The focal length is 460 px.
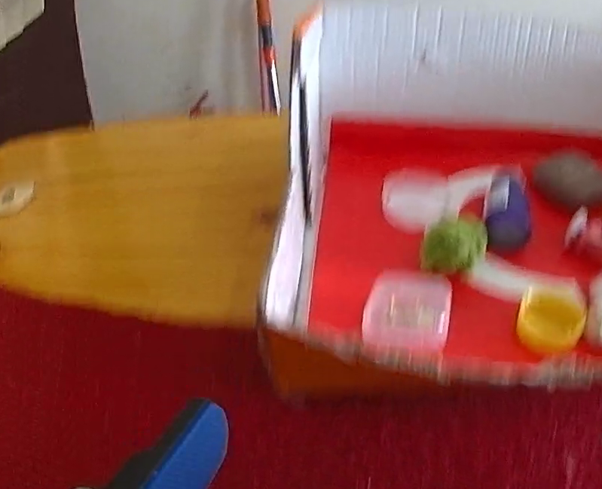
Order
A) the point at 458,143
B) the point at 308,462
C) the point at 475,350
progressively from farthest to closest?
the point at 458,143 → the point at 475,350 → the point at 308,462

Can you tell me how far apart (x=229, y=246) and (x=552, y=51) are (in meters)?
0.24

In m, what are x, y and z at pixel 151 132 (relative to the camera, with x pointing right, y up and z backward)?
(-0.141, 0.101, -0.404)

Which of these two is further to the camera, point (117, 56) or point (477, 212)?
point (117, 56)

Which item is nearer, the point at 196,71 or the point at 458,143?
the point at 458,143

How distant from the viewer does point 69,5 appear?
1.24m

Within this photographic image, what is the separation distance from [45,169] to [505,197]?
14.92 inches

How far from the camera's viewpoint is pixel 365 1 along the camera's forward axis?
114.7cm

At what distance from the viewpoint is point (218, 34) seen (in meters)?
1.27

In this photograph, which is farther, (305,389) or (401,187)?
(401,187)

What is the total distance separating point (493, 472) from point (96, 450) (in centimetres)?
15.3

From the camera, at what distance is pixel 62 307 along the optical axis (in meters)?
0.23

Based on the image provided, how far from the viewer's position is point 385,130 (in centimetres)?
30.0

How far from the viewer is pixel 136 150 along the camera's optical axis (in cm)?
37.8

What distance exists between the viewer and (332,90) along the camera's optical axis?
290 millimetres

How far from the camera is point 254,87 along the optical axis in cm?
136.6

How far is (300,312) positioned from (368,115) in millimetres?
155

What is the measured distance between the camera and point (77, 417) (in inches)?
6.79

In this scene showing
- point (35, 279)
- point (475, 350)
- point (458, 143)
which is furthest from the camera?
point (458, 143)

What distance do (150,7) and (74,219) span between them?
1.22 metres

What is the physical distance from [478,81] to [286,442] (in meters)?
0.25

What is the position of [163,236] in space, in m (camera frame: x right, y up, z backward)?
(-0.084, 0.006, -0.274)

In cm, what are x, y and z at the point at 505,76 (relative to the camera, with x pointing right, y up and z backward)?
(13.0, 11.4, -27.1)
